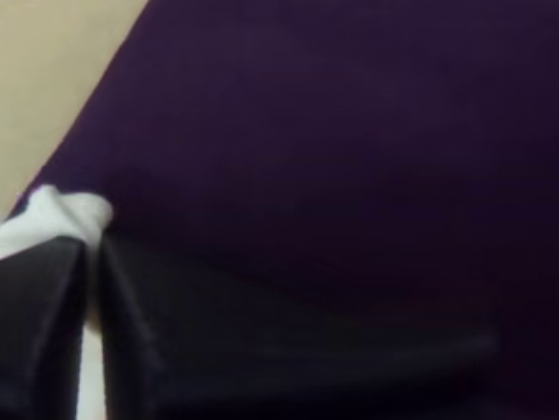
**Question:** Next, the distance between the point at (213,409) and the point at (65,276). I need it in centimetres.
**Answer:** 4 centimetres

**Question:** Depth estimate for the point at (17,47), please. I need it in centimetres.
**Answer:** 24 centimetres

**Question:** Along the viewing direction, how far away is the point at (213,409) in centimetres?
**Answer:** 4 centimetres

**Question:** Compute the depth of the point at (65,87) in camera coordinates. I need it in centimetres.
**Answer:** 23 centimetres

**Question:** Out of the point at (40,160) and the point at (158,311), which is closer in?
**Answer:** The point at (158,311)

